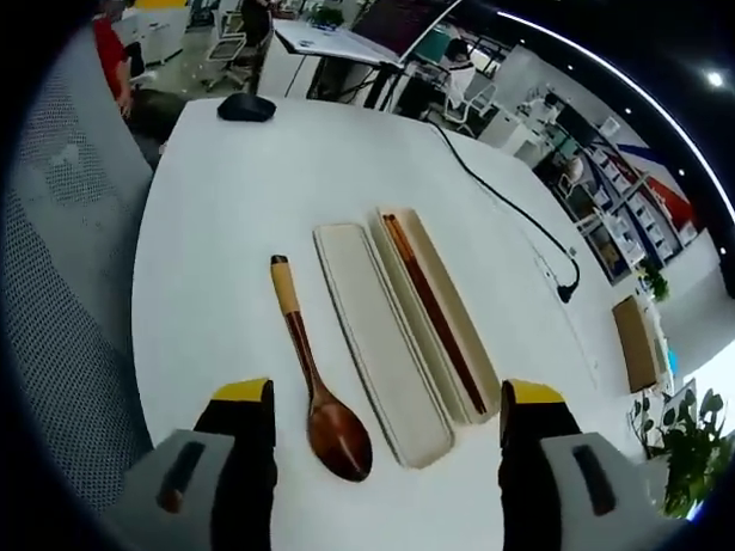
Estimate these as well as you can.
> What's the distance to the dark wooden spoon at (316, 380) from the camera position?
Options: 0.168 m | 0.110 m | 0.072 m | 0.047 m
0.168 m
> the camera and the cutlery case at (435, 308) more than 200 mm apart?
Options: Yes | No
Yes
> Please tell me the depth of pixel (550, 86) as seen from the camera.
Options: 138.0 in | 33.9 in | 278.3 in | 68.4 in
138.0 in
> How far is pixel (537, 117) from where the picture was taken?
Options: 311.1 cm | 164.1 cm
311.1 cm
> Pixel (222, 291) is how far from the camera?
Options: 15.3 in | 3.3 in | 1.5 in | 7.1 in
7.1 in
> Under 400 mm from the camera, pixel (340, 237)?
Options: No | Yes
Yes
